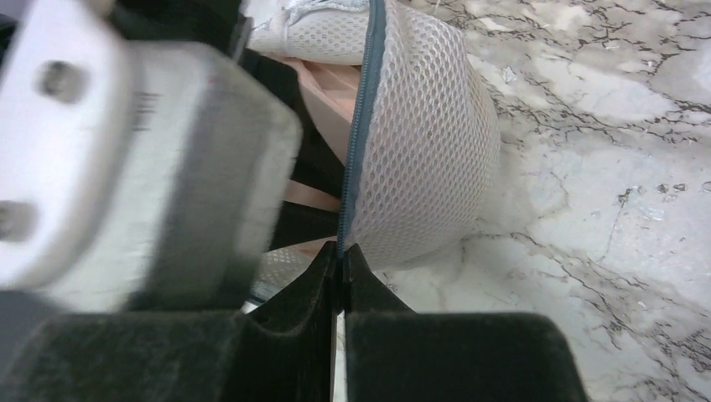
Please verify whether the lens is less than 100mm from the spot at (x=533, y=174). No.
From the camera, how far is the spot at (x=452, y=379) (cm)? 3.0cm, roughly.
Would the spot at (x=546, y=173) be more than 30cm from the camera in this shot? No.
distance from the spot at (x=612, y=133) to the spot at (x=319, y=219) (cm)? It comes to 17.4cm.
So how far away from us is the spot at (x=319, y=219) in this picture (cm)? Roughly 16.1cm.
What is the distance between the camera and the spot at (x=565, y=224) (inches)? Its depth is about 8.3in.
